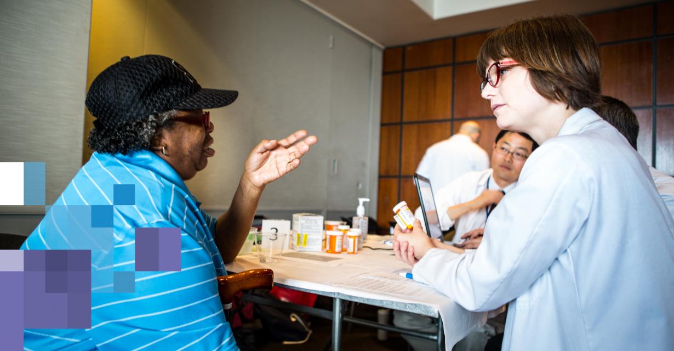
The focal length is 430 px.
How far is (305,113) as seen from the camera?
17.4ft

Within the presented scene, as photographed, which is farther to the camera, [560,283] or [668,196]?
[668,196]

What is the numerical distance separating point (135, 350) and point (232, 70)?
372cm

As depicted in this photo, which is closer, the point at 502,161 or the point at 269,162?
the point at 269,162

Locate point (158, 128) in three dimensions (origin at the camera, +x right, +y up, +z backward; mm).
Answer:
(-447, 118, -1079)

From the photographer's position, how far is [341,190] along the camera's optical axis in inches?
235

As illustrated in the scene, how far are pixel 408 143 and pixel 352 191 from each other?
119 centimetres

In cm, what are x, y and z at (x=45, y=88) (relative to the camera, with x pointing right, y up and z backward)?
(-144, 43, -213)

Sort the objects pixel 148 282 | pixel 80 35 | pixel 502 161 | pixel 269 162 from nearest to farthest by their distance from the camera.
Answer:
pixel 148 282, pixel 269 162, pixel 80 35, pixel 502 161

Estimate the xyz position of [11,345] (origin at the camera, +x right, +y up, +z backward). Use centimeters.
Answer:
(-65, -34, -87)

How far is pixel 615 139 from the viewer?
3.42 feet

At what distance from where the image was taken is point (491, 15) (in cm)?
545

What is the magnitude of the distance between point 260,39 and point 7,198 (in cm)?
385

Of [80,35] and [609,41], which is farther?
[609,41]

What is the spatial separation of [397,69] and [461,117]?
132cm

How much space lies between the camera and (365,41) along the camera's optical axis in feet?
21.4

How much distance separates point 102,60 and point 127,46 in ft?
0.89

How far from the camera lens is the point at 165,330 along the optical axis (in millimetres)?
895

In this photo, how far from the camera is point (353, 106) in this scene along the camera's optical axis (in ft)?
20.5

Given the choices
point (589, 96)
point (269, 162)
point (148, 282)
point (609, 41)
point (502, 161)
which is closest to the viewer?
point (148, 282)

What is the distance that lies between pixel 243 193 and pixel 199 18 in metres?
2.97

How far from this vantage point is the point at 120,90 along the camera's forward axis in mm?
1001

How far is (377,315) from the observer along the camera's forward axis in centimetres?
384
